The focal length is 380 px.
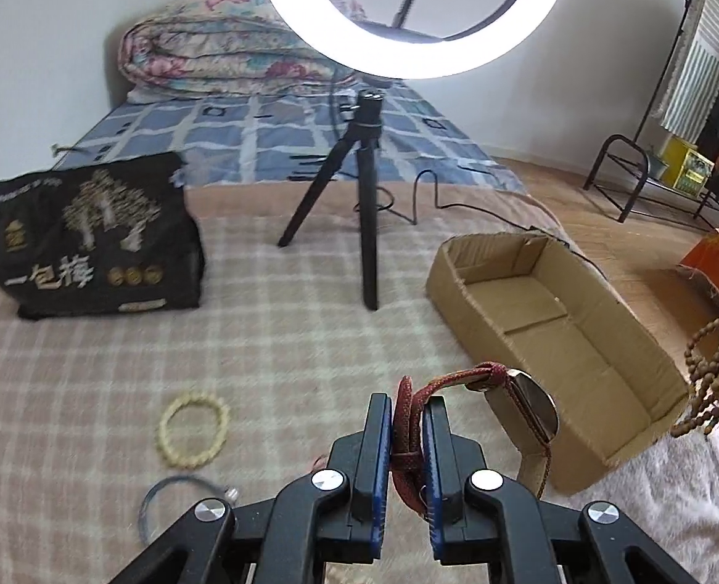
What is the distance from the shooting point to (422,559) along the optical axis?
0.663 ft

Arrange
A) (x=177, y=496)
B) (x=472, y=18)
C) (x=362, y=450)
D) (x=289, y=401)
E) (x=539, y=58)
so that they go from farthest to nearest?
(x=539, y=58) > (x=472, y=18) > (x=289, y=401) > (x=177, y=496) > (x=362, y=450)

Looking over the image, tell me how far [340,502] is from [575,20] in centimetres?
210.2

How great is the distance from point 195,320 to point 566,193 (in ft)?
5.982

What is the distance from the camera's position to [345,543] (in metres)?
0.062

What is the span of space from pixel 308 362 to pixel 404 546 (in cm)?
16.7

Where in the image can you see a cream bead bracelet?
(193, 427)

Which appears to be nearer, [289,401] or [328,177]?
[289,401]

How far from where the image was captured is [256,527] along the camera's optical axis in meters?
0.065

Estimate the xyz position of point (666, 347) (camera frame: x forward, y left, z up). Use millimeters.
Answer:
(893, -950, -166)

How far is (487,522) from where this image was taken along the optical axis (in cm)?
6.3

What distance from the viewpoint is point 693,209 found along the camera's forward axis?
2.069m

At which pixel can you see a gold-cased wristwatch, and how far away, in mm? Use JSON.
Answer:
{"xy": [530, 411], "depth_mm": 114}

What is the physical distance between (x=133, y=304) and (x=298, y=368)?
0.171m

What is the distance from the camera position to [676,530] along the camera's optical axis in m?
0.197

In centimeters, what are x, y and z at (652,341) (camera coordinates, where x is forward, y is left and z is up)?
(29.9, -29.4, -4.8)

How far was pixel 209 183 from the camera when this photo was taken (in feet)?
1.754

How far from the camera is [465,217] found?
53.9cm

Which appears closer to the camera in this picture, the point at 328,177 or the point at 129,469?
the point at 129,469
